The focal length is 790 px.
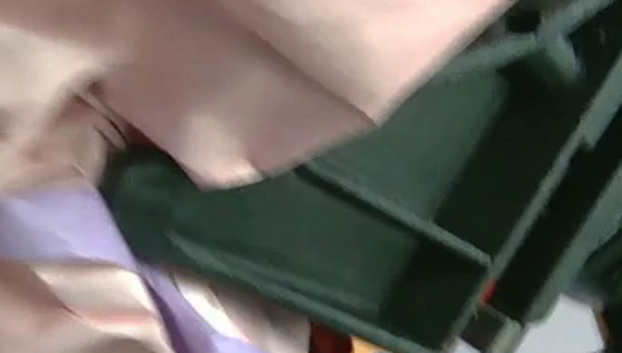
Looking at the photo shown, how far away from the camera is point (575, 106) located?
156 millimetres

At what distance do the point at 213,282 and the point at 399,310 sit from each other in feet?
0.146

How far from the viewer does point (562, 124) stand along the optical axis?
0.156m

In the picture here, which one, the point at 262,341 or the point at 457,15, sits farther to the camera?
the point at 262,341

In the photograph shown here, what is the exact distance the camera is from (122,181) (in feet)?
0.360

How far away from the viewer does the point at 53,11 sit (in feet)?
0.292

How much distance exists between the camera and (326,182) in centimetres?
13.4

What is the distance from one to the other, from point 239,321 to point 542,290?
70mm

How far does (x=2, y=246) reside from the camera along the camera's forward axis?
0.329 ft

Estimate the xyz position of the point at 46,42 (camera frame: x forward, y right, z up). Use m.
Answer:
(0.090, -0.030, 0.015)

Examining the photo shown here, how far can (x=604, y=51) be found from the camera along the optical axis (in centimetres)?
15.7

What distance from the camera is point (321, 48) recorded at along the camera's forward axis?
3.65 inches

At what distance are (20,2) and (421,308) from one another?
97mm

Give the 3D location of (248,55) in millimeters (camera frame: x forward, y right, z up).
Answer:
(98, -8, 15)

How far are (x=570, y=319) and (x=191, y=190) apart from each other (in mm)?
844

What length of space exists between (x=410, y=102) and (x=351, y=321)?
40mm

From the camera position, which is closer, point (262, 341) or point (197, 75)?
point (197, 75)

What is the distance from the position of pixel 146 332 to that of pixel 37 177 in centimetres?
2.6

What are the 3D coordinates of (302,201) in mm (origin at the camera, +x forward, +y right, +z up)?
(134, -2, -4)

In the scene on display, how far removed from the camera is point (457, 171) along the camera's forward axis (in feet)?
0.522
